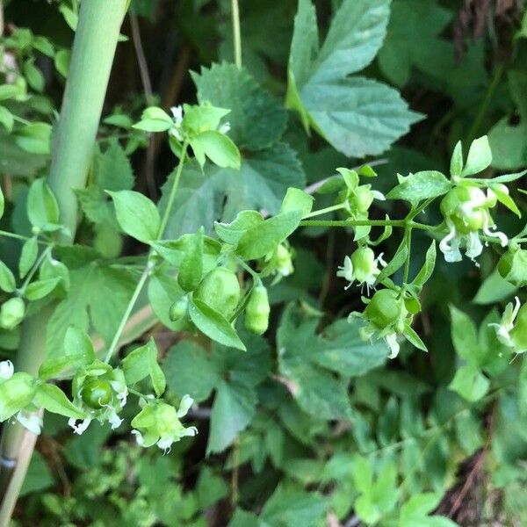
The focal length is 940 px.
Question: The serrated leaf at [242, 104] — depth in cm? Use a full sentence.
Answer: The distance between the lens and the serrated leaf at [242, 104] is 33.9 cm.

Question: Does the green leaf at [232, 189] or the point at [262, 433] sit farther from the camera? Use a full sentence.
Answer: In terms of distance to the camera, between the green leaf at [232, 189] and the point at [262, 433] the larger belongs to the point at [262, 433].

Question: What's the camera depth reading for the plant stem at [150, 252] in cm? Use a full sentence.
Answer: The distance from the camera to the plant stem at [150, 252] comes out to 29.2 cm.

